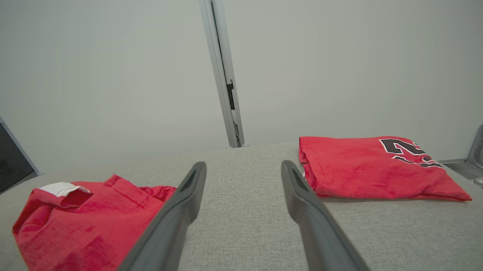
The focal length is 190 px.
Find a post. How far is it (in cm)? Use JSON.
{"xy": [223, 75], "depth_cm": 67.1}
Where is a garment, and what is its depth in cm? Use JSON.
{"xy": [87, 222], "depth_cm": 19.4}
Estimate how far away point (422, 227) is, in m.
0.208
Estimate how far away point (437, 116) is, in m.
0.677
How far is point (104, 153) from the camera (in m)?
0.817
